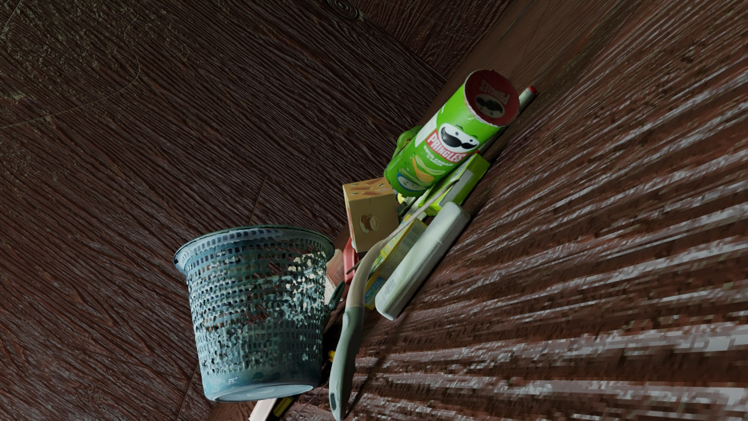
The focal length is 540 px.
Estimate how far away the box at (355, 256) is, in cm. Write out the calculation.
Endpoints: (397, 204), (343, 269)
Actual size ≈ 16.0 cm
Apparent size = √((397 − 343)² + (269 − 204)²) = 85 px
Distance = focal length × actual size / apparent size = 540 × 16.0 / 85 = 101.6 cm
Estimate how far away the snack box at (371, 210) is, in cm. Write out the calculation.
Endpoints: (355, 182), (367, 251)
Actual size ≈ 11.8 cm
Apparent size = √((367 − 355)² + (251 − 182)²) = 70 px
Distance = focal length × actual size / apparent size = 540 × 11.8 / 70 = 91.0 cm
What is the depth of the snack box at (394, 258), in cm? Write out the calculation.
Endpoints: (420, 220), (365, 306)
Actual size ≈ 14.6 cm
Apparent size = √((420 − 365)² + (306 − 220)²) = 102 px
Distance = focal length × actual size / apparent size = 540 × 14.6 / 102 = 77.3 cm
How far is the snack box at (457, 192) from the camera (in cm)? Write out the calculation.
Endpoints: (425, 212), (488, 161)
Actual size ≈ 11.3 cm
Apparent size = √((488 − 425)² + (212 − 161)²) = 81 px
Distance = focal length × actual size / apparent size = 540 × 11.3 / 81 = 75.3 cm
